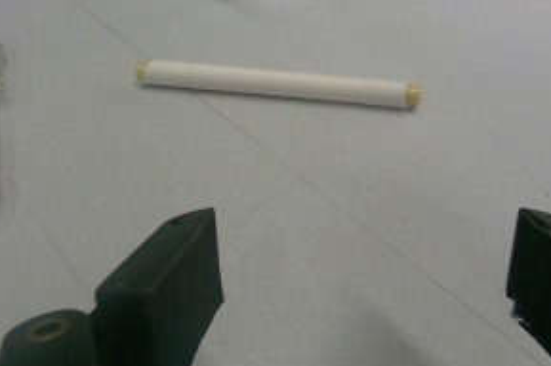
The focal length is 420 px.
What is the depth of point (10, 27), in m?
0.253
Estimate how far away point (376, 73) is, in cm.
23.1
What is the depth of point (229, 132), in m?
0.200
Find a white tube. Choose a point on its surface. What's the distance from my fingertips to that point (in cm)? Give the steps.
Where the fingertips would meet: at (359, 235), depth: about 11.2 cm
White tube: at (382, 92), depth: about 20.6 cm
Ahead = object depth - fingertip depth = 20.6 - 11.2 = 9.4 cm
Right of the fingertips: about 1.9 cm
Down from the fingertips: about -6.6 cm
Distance = sqrt(ahead^2 + right^2 + down^2) = sqrt(9.4^2 + 1.9^2 + (-6.6)^2) = 11.6 cm
